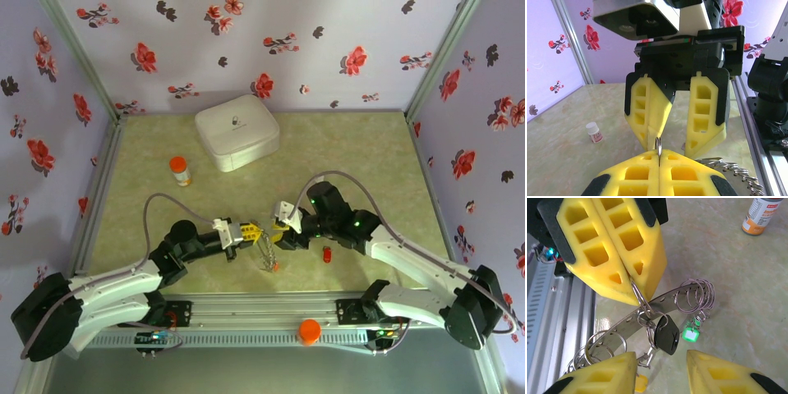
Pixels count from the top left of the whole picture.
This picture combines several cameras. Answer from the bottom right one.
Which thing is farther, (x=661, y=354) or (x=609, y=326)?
(x=609, y=326)

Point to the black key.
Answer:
(665, 334)

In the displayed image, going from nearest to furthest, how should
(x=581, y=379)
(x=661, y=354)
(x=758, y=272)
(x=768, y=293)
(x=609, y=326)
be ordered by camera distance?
(x=581, y=379)
(x=661, y=354)
(x=609, y=326)
(x=768, y=293)
(x=758, y=272)

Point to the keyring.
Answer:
(644,304)

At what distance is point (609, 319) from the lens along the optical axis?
11.51 inches

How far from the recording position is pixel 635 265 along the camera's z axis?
0.254 feet

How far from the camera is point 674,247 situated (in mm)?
379

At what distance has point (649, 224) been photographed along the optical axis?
77 mm

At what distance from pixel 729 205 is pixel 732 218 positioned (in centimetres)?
6.2

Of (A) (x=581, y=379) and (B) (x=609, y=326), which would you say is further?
(B) (x=609, y=326)

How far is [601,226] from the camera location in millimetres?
77

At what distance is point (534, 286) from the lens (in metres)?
0.34

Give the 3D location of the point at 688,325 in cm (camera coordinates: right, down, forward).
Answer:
(5.2, 5.1, 27.5)

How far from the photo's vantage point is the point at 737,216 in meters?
0.43

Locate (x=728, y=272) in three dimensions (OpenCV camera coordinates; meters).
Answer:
(0.149, -0.050, 0.336)

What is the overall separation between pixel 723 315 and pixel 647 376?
16.7cm

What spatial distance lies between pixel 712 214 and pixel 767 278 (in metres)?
0.24

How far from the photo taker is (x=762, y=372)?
239mm

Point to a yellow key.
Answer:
[640, 382]

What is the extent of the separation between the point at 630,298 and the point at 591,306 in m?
0.26
